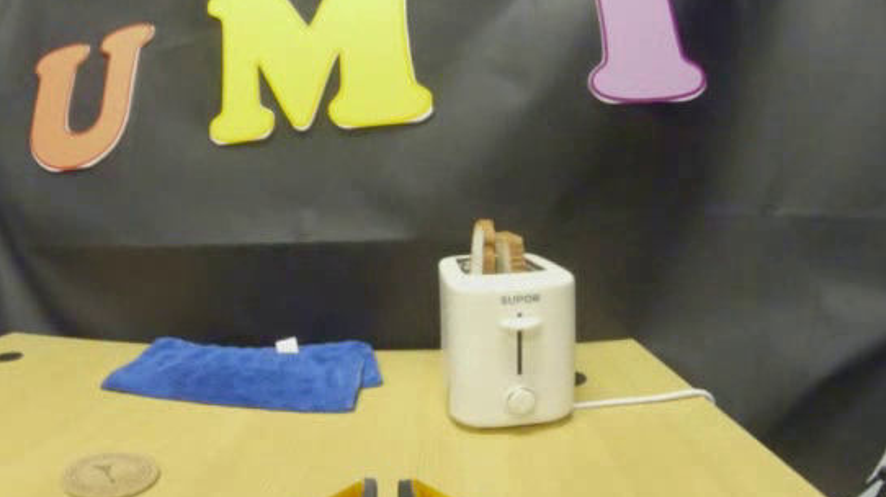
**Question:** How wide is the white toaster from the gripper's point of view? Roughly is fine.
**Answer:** 12 centimeters

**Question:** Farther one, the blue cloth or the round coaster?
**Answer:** The blue cloth

